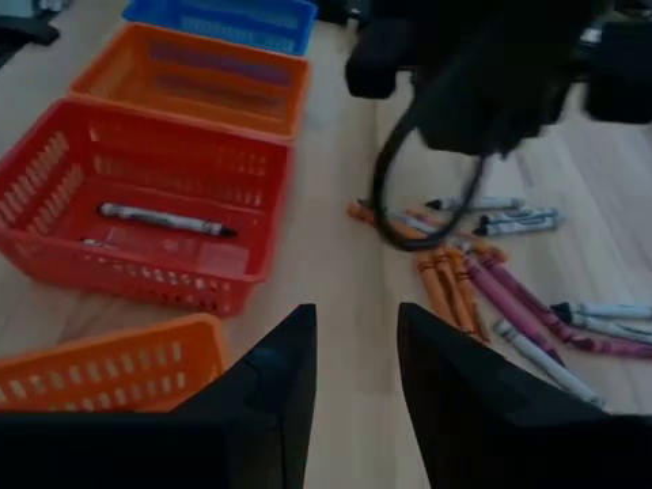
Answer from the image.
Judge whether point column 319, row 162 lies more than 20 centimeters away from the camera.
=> Yes.
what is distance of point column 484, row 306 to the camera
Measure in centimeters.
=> ~30.4 centimeters.
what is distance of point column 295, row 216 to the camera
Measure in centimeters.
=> ~32.5 centimeters.
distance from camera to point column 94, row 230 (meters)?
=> ~0.278 meters.
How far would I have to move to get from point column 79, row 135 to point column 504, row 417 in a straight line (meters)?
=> ~0.300 meters.
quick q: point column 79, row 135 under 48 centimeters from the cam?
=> Yes.
